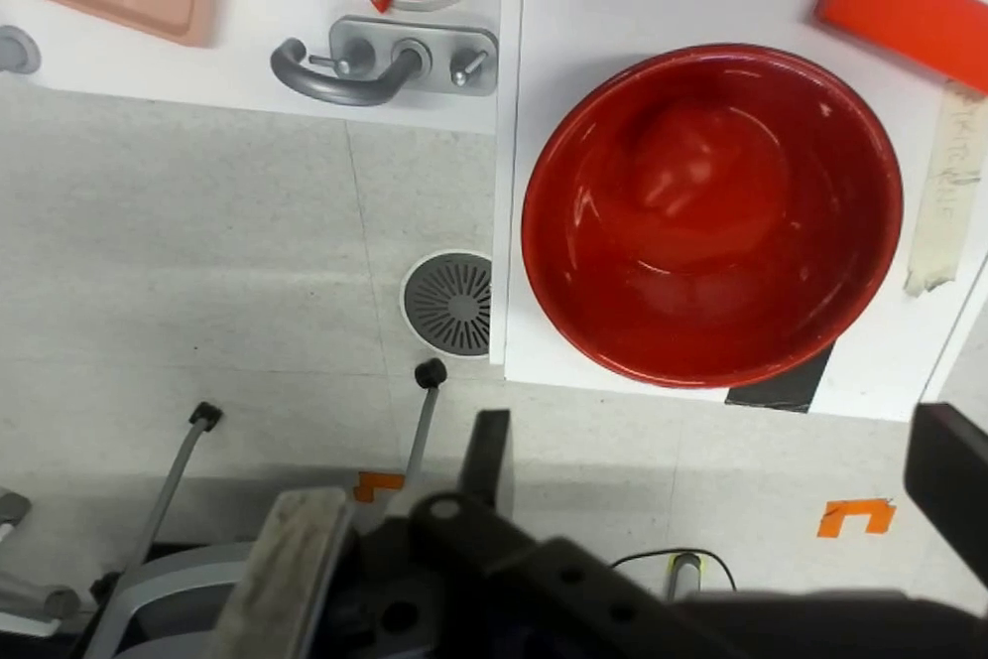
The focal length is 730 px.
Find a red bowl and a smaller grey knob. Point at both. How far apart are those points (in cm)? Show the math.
Red bowl: pixel (713, 211), depth: about 33.6 cm
Smaller grey knob: pixel (466, 63), depth: about 67.1 cm
Gap in the image plane: about 26.3 cm
Depth gap = 67.1 - 33.6 = 33.5 cm
Total distance = sqrt(gap in the image plane^2 + depth gap^2) = sqrt(26.3^2 + 33.5^2) = 42.6 cm
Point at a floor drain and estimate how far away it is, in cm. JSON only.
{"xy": [444, 301], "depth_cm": 139.5}
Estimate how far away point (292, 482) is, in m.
1.72
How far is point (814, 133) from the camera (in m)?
0.30
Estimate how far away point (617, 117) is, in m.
0.30
